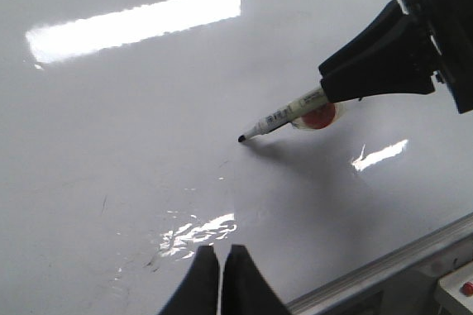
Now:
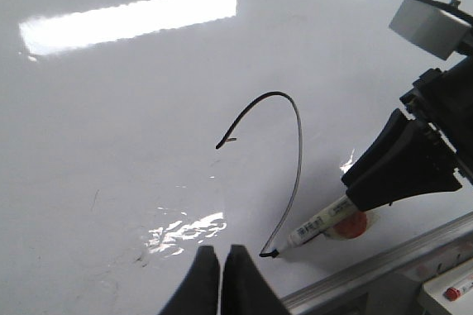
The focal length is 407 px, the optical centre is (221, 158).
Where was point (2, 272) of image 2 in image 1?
[14, 280]
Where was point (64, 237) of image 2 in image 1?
[75, 244]
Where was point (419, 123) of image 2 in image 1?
moved
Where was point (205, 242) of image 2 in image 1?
[213, 244]
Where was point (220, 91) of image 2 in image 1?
[226, 92]
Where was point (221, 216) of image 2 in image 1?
[231, 217]
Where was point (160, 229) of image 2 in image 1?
[170, 233]
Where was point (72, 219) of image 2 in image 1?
[82, 225]
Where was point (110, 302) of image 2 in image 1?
[122, 307]
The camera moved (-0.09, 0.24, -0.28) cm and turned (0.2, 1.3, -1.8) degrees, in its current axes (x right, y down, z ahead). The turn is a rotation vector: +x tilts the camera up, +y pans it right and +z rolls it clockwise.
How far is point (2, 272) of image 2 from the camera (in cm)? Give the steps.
Match in image 1: (14, 280)
Lens distortion: small
With the camera's turn undone = (14, 280) rotated by (-0.2, -1.3, 1.8) degrees = (-2, 276)
Shift in x = -2 − 2 = -4 px, too small to triangulate
Depth by eye ≈ 27.5 cm
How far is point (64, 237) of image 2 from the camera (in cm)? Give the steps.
Match in image 1: (75, 244)
Lens distortion: small
With the camera's turn undone = (75, 244) rotated by (-0.2, -1.3, 1.8) degrees = (62, 241)
Shift in y = 241 − 237 = 4 px, too small to triangulate
Depth by eye ≈ 29.4 cm
